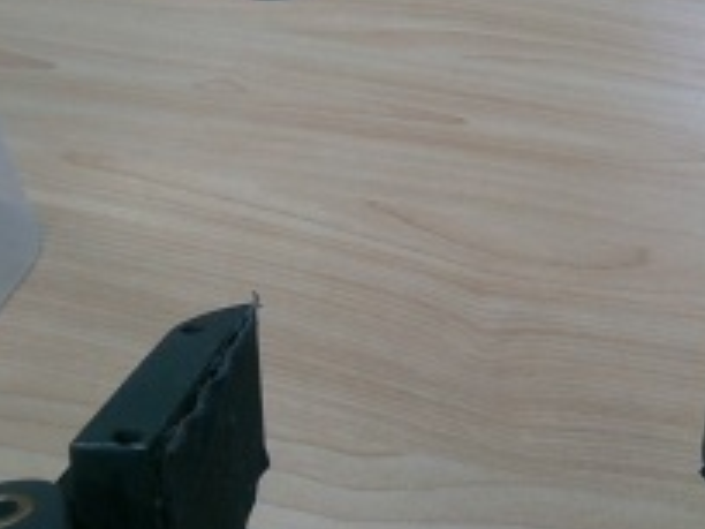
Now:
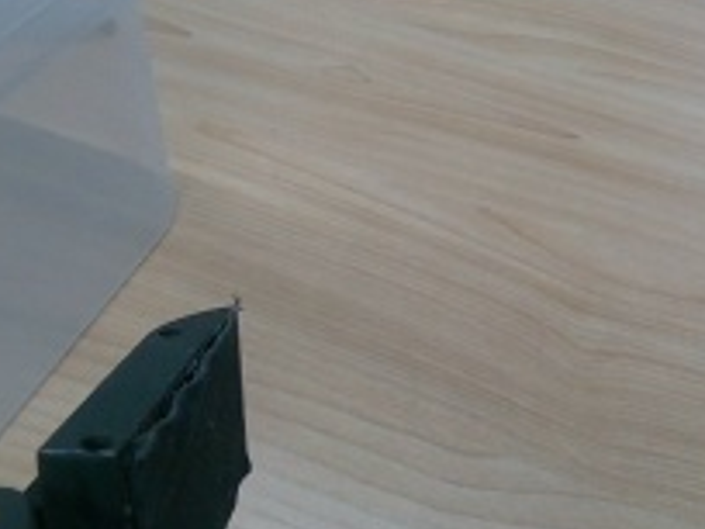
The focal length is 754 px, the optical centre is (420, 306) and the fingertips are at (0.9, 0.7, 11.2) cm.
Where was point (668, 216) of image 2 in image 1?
[563, 186]
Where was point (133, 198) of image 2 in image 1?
out of view
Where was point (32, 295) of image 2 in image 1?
out of view
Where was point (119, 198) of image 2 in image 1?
out of view
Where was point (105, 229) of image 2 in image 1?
out of view
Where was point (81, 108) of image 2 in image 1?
out of view
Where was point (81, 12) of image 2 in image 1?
out of view
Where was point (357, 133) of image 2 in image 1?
[234, 143]
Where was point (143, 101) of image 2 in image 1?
out of view
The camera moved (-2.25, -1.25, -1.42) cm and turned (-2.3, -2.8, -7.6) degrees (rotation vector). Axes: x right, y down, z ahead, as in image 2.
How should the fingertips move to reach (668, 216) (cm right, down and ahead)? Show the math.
In image 1: (563, 186)
Lens distortion: small
With the camera's turn undone = (563, 186) rotated by (2.3, 2.8, 7.6) degrees = (620, 176)
Shift in x = 620 - 668 = -48 px
Pixels from centre = 620 - 420 = 200 px
Depth = (focal length * move right - pixels from centre * move ahead) / shift = (754 * (-2.25) - 200 * (-1.42)) / (-48) = (-1696.5 - (-284)) / (-48) = -1412.5 / (-48) = 29.4 cm
Right of the camera = (x - centre x) * depth / focal length = (668 - 420) * 29.4 / 754 = 9.7 cm
Down from the camera = (y - centre y) * depth / focal length = (216 - 306) * 29.4 / 754 = -3.5 cm
Offset = (right, down, depth) - fingertips = (9.7, -3.5, 29.4) - (0.9, 0.7, 11.2) = (8.8, -4.2, 18.2) cm
Would closing now pinch that exact spot? no
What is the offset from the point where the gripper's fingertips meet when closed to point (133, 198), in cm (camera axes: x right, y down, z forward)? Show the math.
In image 1: out of view, so can't triangulate
Estimated depth ~ 23.5 cm
Right of the camera = (x - centre x) * depth / focal length = (133 - 420) * 23.5 / 754 = -8.9 cm
Down from the camera = (y - centre y) * depth / focal length = (198 - 306) * 23.5 / 754 = -3.4 cm
Offset = (right, down, depth) - fingertips = (-8.9, -3.4, 23.5) - (0.9, 0.7, 11.2) = (-9.8, -4.1, 12.3) cm
Would closing now pinch that exact spot? no
